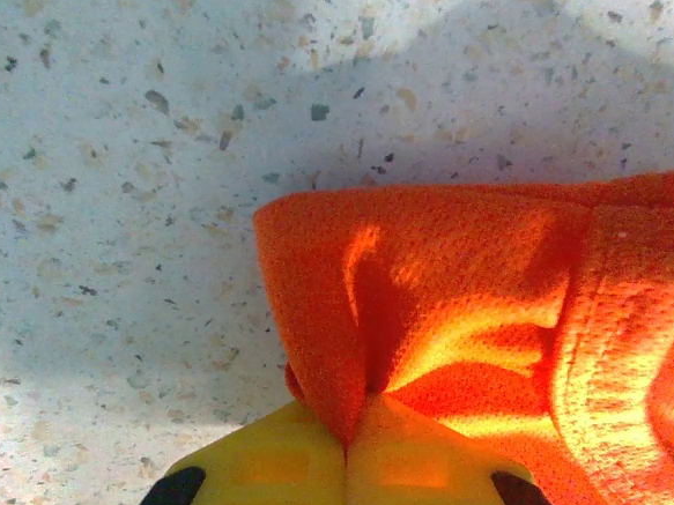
Query: Pixel (162, 228) and pixel (20, 236): distance, in centimetres? Tell me briefly.
Result: Going straight from pixel (162, 228) to pixel (20, 236) covers 2.3 centimetres.
Query: From pixel (282, 195), how far is pixel (245, 42), in centimetres? Tell me briefly.
Result: Pixel (282, 195) and pixel (245, 42) are 2.5 centimetres apart.
Query: What's the range from the camera to pixel (162, 228), in centimetres? Tell me briefly.
Result: Pixel (162, 228) lies at roughly 7.8 centimetres from the camera.
Query: Quick one: depth of pixel (245, 42), in centimetres? Tell me briefly.
Result: Measured from the camera, pixel (245, 42) is 7.0 centimetres away.
